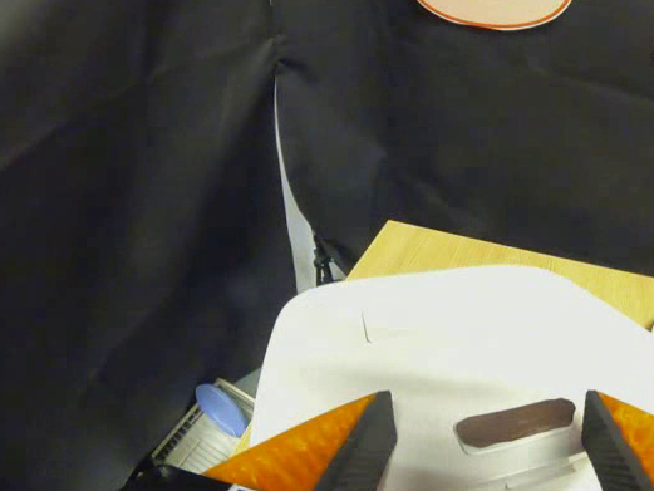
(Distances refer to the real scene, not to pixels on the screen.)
From the spot at 158,324 to the spot at 473,69 it is 73.6 cm.
Taking depth into account, the spot at 240,251 and the spot at 185,377 are 34.8 cm apart.
Seen from the camera, the spot at 158,324 lies at a depth of 72.8 cm.
The camera sees the spot at 240,251 at a depth of 89.3 cm.
